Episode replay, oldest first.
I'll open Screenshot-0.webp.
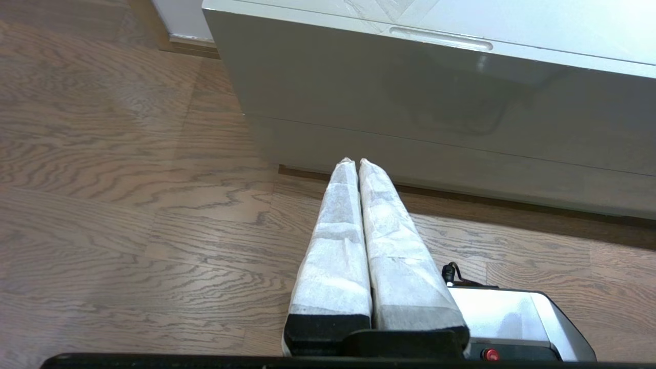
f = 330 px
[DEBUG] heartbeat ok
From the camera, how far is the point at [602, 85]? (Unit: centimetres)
~40.9 centimeters
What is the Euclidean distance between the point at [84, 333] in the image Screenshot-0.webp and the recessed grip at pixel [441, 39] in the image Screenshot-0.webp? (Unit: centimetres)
~106.1 centimeters
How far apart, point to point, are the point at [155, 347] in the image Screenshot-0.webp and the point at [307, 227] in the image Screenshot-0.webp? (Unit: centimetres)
~48.5 centimeters
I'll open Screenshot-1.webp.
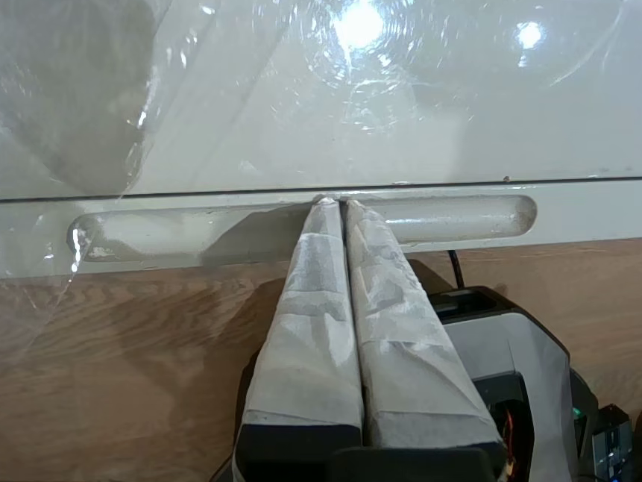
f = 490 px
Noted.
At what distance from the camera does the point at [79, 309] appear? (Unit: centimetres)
~76.2 centimeters
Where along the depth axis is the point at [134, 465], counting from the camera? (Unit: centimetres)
~85.7 centimeters
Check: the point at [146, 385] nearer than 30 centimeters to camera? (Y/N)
N
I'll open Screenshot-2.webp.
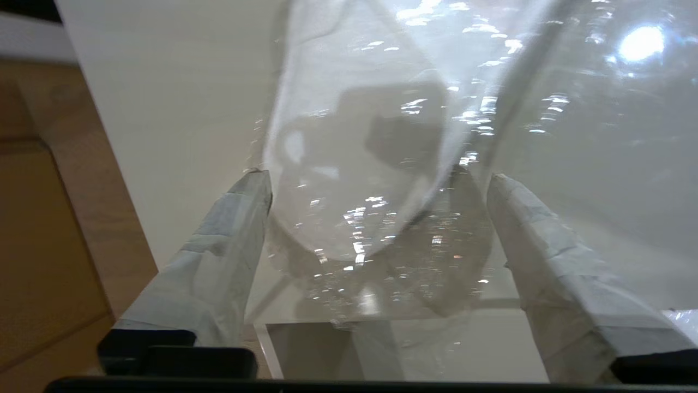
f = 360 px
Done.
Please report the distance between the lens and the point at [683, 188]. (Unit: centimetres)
~15.7 centimeters
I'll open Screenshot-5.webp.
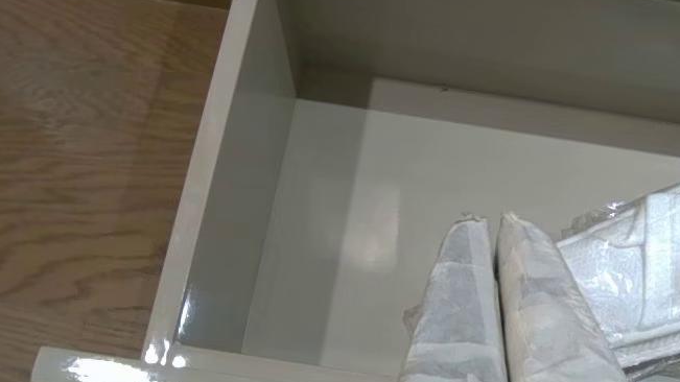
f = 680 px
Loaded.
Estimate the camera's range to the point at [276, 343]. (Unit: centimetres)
~53.9 centimeters
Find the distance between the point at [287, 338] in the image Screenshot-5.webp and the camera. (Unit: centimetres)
~53.9 centimeters
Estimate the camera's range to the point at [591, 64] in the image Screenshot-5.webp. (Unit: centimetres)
~51.3 centimeters
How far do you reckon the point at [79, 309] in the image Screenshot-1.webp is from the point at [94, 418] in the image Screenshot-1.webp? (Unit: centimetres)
~20.4 centimeters
